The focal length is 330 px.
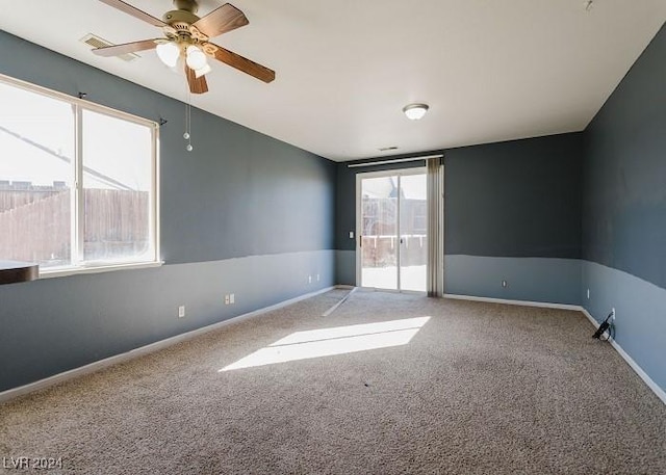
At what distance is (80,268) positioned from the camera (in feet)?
8.95

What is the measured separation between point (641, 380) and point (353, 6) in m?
3.46

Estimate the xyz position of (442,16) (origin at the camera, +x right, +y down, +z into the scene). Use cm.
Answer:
(72, -145, 216)

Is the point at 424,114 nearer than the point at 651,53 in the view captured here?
No

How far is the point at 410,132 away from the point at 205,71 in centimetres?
323

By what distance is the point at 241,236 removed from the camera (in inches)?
173

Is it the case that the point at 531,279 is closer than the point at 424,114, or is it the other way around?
the point at 424,114

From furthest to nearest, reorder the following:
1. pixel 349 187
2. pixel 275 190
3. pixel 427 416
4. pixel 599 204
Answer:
pixel 349 187 > pixel 275 190 > pixel 599 204 > pixel 427 416

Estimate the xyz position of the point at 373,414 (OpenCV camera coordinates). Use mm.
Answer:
(258, 1140, 2117)

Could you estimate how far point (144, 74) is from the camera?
297cm

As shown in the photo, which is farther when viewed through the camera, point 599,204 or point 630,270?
point 599,204

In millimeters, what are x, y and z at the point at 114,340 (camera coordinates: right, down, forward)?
(-1960, 926, 2955)

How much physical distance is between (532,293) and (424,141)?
292cm

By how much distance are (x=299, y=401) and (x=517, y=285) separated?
171 inches

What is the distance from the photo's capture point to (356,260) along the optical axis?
6.66 m

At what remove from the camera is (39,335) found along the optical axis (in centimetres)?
247

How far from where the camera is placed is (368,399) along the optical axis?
90.7 inches

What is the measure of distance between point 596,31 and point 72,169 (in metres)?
4.18

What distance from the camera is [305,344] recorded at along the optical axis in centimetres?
344

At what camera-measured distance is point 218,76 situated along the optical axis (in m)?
2.98

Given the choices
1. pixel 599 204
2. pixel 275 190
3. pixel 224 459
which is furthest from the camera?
pixel 275 190

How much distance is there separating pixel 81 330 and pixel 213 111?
2620 mm

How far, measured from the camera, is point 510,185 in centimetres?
527
